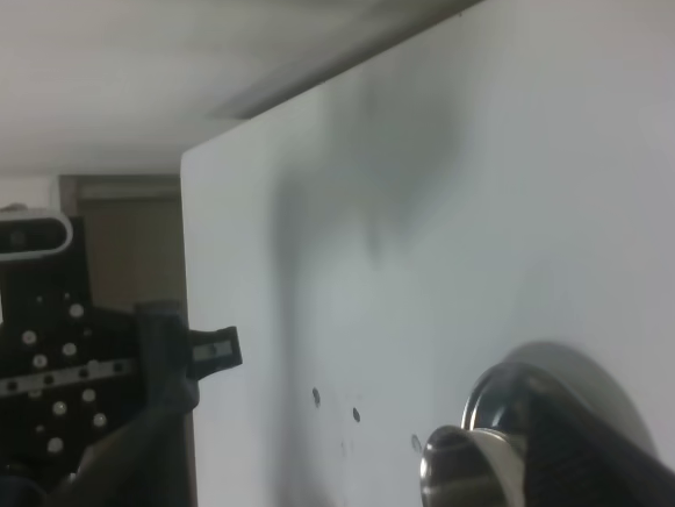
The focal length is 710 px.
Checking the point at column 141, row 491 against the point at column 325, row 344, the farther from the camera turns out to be the point at column 325, row 344.
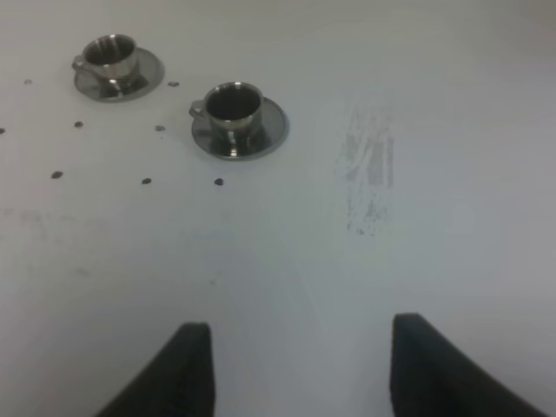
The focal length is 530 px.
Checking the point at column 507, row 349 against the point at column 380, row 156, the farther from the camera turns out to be the point at column 380, row 156.
